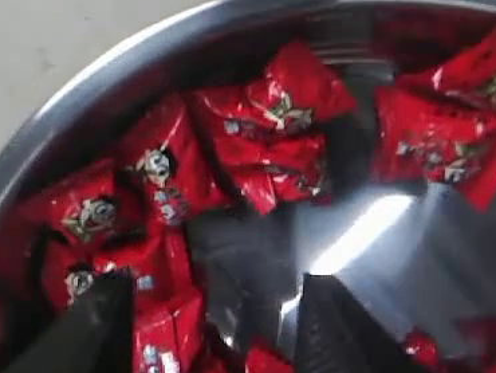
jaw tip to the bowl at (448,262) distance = 0.102m
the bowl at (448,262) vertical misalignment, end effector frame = down 0.030m
